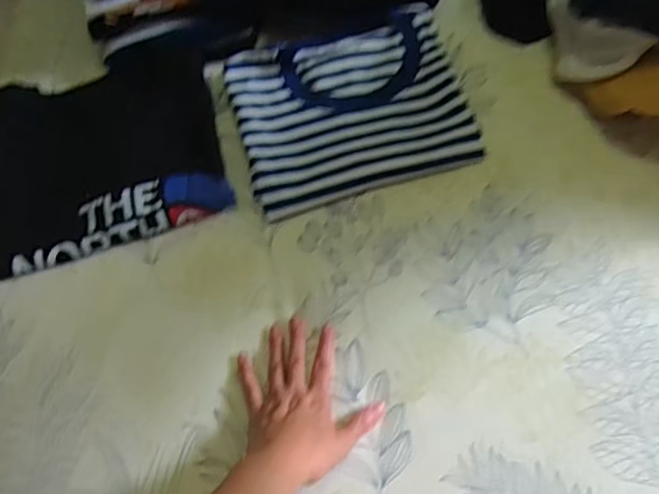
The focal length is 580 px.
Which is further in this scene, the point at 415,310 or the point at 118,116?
the point at 118,116

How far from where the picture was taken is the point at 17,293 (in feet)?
2.213

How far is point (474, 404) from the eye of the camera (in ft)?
1.799

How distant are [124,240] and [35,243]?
0.098m

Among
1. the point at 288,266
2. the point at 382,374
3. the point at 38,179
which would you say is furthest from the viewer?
the point at 38,179

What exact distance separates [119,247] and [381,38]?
0.434 metres

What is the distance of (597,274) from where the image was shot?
0.594 meters

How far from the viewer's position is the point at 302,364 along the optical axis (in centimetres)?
58.3

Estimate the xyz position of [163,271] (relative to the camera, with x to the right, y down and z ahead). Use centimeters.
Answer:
(-18.6, 2.8, 66.8)

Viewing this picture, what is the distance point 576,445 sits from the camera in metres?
0.517

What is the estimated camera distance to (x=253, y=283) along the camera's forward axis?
0.649m

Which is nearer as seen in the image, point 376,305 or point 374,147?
point 376,305

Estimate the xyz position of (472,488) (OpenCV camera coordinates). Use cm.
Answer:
(13.0, 21.9, 51.7)

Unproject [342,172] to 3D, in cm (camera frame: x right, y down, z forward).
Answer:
(1.6, -9.1, 69.4)

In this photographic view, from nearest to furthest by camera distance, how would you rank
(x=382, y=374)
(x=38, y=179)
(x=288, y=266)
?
(x=382, y=374) < (x=288, y=266) < (x=38, y=179)

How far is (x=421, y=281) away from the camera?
0.616 m

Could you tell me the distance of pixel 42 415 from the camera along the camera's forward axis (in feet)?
1.966

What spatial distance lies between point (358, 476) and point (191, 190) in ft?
1.196

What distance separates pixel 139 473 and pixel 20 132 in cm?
45.3

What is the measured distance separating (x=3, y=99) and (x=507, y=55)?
658mm

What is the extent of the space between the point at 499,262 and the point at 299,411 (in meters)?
0.261

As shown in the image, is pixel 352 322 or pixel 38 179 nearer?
pixel 352 322

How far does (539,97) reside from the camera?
0.712 m
